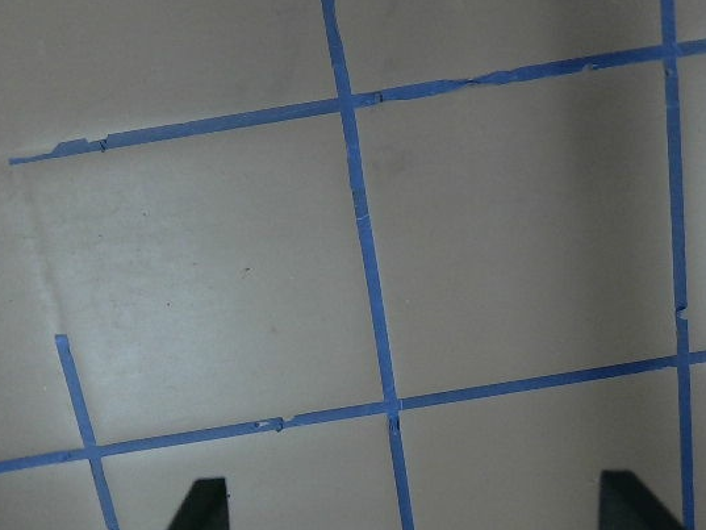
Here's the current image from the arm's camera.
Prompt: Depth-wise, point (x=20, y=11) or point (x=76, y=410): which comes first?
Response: Point (x=20, y=11)

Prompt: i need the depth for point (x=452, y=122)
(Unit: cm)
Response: 44.5 cm

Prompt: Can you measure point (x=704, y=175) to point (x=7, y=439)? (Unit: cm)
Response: 58.5 cm

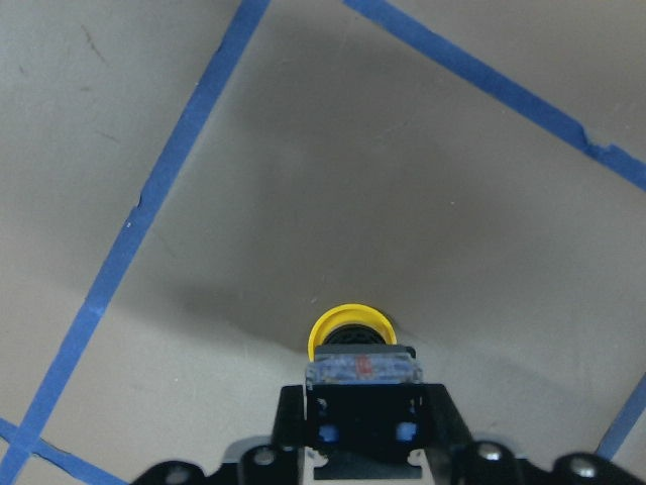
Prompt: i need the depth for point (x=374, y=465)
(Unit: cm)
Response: 14.0 cm

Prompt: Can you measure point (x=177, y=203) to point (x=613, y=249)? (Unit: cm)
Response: 19.4 cm

